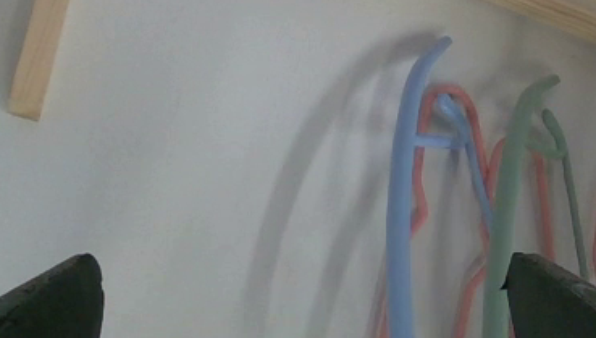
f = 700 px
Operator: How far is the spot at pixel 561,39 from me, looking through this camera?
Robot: 42.1 centimeters.
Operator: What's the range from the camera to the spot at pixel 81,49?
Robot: 30.8 centimeters.
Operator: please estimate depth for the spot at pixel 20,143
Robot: 29.0 centimeters.
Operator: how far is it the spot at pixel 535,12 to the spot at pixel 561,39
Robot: 2.7 centimeters.
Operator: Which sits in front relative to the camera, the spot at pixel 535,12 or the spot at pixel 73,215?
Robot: The spot at pixel 73,215.
